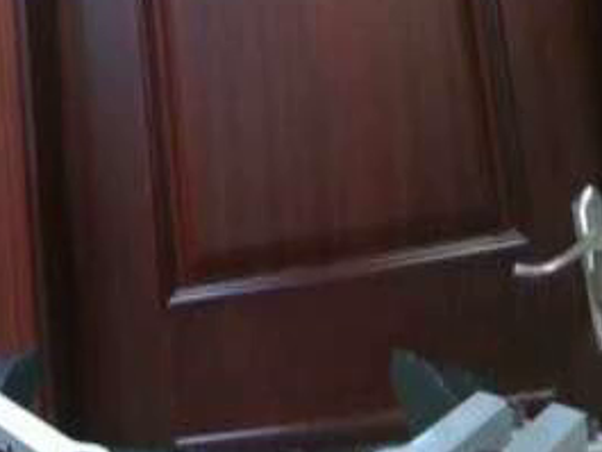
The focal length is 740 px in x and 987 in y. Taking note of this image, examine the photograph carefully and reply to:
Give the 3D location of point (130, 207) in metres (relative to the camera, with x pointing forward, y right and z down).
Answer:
(0.962, -0.227, -0.018)

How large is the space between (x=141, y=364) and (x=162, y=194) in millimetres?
167

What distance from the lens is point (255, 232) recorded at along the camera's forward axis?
0.956 meters

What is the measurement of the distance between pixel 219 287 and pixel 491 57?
1.313 feet

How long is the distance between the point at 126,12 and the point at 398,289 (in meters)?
0.447

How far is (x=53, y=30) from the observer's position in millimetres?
944

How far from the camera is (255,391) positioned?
94.7cm

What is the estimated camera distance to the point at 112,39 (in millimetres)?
972

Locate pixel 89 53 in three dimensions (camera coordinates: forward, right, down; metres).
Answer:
(0.973, -0.290, -0.177)

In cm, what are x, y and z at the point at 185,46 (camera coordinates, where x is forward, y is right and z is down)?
(96.9, -15.6, -18.0)

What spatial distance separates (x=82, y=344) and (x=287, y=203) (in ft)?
0.979

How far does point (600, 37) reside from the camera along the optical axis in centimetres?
92.7

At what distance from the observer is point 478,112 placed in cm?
94.4

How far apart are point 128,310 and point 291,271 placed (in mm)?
216

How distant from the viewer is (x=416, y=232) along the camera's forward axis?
944mm

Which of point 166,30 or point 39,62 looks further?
point 166,30

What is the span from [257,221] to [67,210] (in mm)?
251

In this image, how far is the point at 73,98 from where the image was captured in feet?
3.181

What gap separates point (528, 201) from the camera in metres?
0.937
